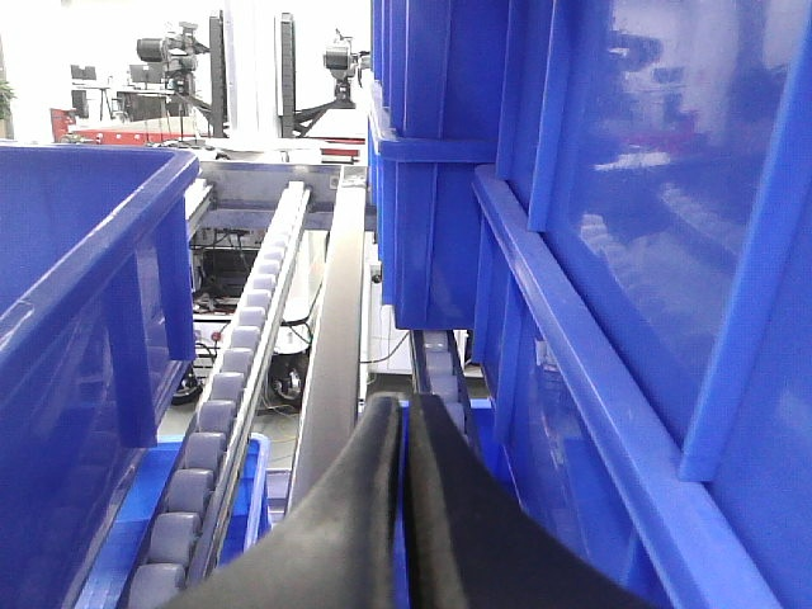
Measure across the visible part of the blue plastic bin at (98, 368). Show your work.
True size ≈ 26.3 cm
Endpoints: (98, 147), (98, 542)
Size in the image = 542 - 147 = 395 px
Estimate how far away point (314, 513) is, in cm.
7.8
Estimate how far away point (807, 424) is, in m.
0.13
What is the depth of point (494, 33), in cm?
45.2
